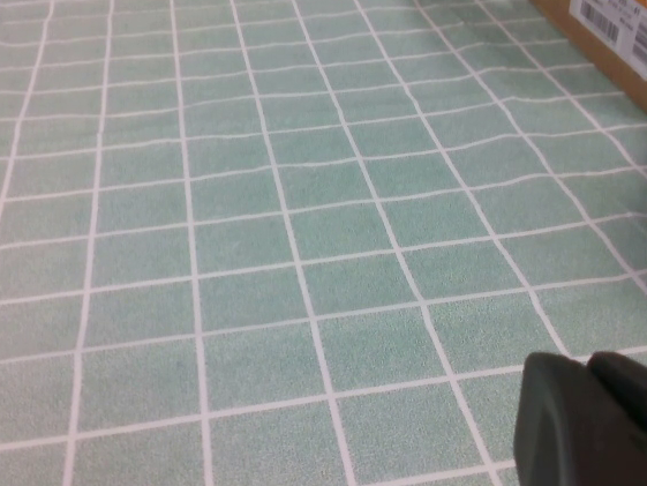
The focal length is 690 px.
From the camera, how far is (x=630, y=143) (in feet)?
1.297

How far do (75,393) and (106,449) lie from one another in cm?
3.1

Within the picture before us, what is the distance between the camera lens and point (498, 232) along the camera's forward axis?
13.23 inches

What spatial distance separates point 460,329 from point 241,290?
0.096 metres

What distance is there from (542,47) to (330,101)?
0.163m

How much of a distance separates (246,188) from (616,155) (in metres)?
0.202

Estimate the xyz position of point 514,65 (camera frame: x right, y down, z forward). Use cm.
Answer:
(12.7, -11.8, 47.3)

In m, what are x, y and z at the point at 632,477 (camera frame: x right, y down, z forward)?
(0.032, 0.024, 0.072)

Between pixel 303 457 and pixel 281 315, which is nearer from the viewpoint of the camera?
pixel 303 457

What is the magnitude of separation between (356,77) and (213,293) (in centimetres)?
21.8

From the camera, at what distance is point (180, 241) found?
13.19 inches

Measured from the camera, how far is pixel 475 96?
1.447 ft

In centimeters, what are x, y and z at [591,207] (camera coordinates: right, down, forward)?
(13.2, -1.8, 35.0)

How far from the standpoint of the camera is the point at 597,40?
1.512ft

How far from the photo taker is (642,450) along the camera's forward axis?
0.079 meters

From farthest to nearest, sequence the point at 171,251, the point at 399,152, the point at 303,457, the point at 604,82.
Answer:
1. the point at 604,82
2. the point at 399,152
3. the point at 171,251
4. the point at 303,457

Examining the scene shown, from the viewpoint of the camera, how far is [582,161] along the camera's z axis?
0.383 meters

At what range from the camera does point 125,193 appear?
0.367 metres

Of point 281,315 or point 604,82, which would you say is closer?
point 281,315

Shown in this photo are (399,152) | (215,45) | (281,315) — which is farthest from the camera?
(215,45)

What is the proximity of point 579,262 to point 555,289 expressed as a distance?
2.3 cm

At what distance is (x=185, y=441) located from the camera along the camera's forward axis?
248 mm

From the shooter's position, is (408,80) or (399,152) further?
(408,80)
